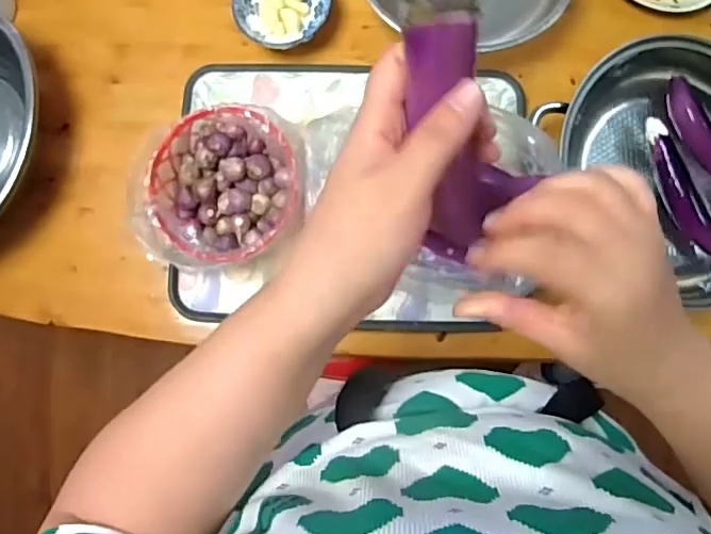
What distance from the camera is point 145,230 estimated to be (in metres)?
0.644

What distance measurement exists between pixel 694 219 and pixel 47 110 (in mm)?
804

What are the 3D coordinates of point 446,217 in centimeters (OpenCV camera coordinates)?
(5.0, -2.7, 35.7)

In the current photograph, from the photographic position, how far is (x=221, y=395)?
0.327 meters

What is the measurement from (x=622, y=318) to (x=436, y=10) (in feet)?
0.561

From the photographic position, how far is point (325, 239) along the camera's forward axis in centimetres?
30.8

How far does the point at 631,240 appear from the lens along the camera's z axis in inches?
11.94

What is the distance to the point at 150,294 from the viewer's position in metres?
0.743

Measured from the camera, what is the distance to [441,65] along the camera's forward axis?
0.912 feet

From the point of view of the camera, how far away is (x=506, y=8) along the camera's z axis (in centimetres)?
71.8

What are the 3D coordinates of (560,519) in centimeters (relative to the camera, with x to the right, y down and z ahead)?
(9.3, 12.3, 28.8)

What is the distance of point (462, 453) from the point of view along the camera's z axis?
36.7 cm

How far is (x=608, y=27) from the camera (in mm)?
719

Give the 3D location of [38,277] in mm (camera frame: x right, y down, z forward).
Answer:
(-392, 24, 747)
